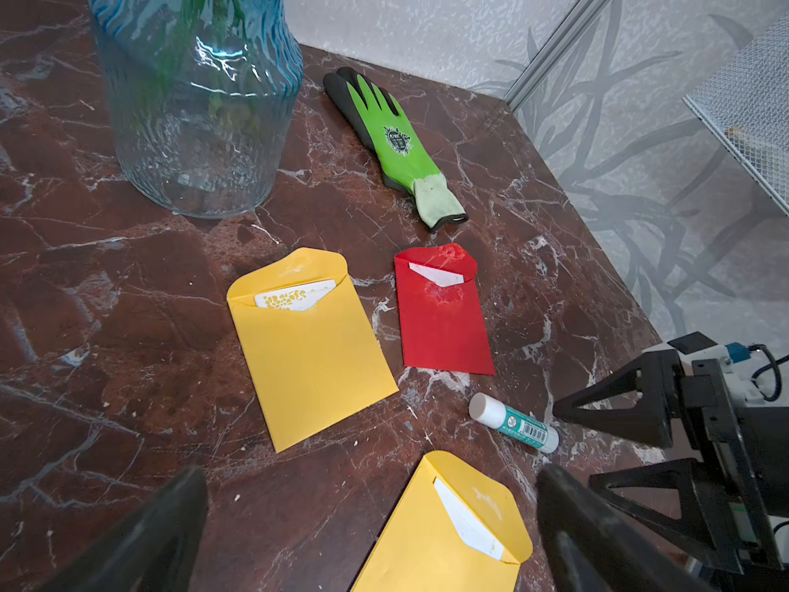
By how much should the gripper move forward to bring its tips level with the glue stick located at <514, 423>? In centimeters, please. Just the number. 15.5
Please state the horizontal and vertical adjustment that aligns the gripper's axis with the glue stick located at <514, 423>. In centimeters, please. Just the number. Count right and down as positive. 12.9, 14.4
